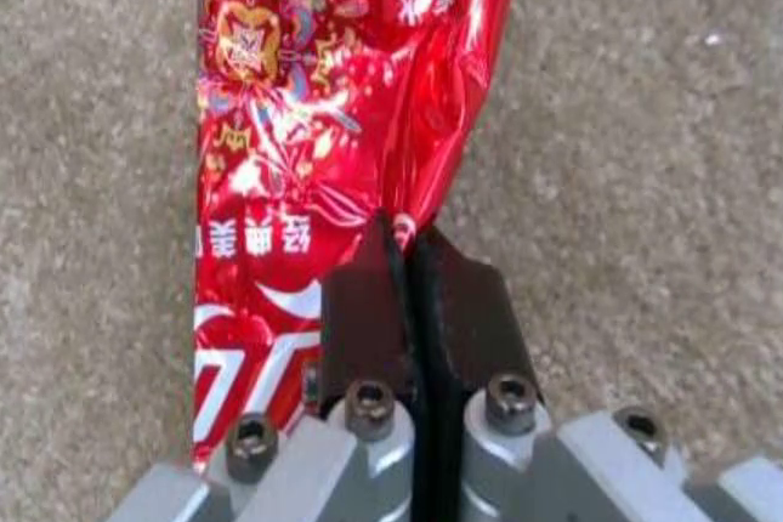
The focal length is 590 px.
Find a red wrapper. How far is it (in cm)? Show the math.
Position in the image: (330, 131)
Edge pixels: (198, 138), (464, 141)
Span in pixels = √((464 - 198)² + (141 - 138)²) = 266 px
True span ≈ 6.2 cm
Depth = focal length × true span / span in pixels = 590 × 6.2 / 266 = 13.8 cm
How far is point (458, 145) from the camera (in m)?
0.135
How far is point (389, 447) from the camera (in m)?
0.087
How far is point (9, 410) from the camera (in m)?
0.168
